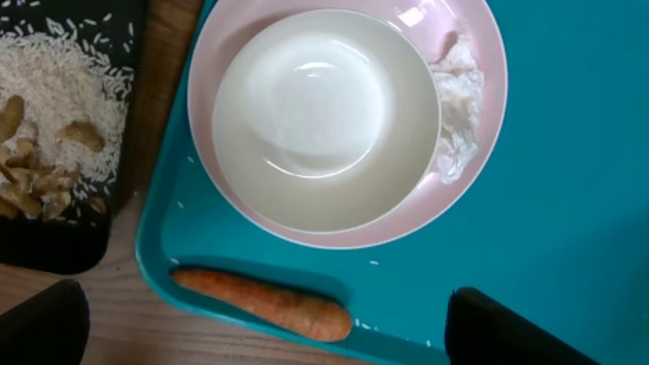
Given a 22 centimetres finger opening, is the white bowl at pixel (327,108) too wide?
nope
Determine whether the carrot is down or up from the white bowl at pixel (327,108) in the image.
down
